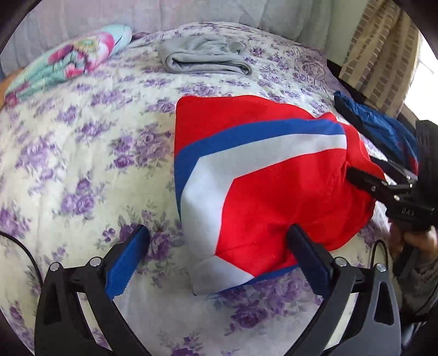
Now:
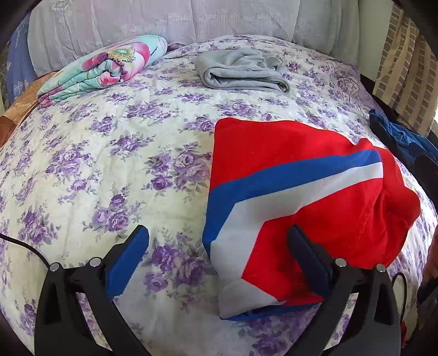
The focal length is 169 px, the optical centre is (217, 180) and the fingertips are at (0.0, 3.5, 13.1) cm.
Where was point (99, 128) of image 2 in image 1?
[64, 118]
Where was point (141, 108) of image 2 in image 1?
[104, 95]
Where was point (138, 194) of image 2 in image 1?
[102, 175]
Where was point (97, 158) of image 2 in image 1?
[62, 147]
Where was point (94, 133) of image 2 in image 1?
[59, 123]
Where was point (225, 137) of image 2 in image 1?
[185, 112]
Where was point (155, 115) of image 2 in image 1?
[117, 101]
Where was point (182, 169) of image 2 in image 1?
[143, 148]
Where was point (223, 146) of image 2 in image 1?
[184, 120]
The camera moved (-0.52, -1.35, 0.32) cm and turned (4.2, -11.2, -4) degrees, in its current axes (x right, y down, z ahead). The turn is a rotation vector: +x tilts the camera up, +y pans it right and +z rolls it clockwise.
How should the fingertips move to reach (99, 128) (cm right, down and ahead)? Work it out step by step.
In image 1: (64, 118)
Lens distortion: too large to triangulate
Depth by eye ≈ 20.3 cm
Right of the camera ≈ -18.1 cm
Down from the camera ≈ -7.9 cm
From the fingertips = (right, down, depth) - fingertips = (-18.1, -7.9, 20.3) - (0.0, 3.5, 13.1) = (-18.1, -11.4, 7.2) cm
Would closing now pinch that exact spot? no
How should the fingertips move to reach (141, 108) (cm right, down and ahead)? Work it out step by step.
In image 1: (104, 95)
Lens distortion: too large to triangulate
Depth by eye ≈ 25.5 cm
Right of the camera ≈ -13.3 cm
Down from the camera ≈ -12.6 cm
From the fingertips = (right, down, depth) - fingertips = (-13.3, -12.6, 25.5) - (0.0, 3.5, 13.1) = (-13.3, -16.1, 12.4) cm
Would closing now pinch that exact spot? no
